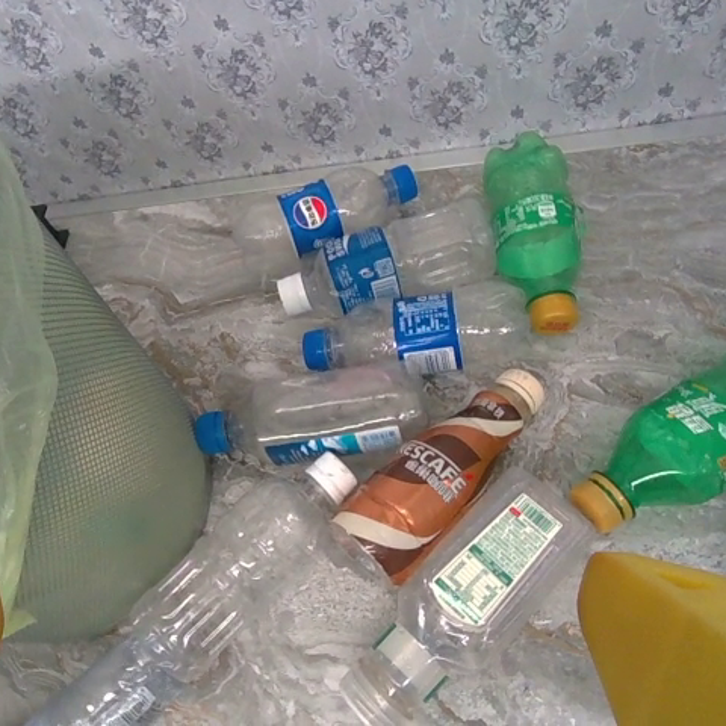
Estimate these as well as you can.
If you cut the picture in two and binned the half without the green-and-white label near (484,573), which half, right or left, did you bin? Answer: Left.
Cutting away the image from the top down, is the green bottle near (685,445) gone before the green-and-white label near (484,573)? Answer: Yes.
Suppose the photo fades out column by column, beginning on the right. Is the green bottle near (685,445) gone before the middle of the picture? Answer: Yes.
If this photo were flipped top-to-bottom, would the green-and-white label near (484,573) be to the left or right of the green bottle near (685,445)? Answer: Left.
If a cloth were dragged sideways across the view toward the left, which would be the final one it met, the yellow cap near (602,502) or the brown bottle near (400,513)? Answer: The brown bottle.
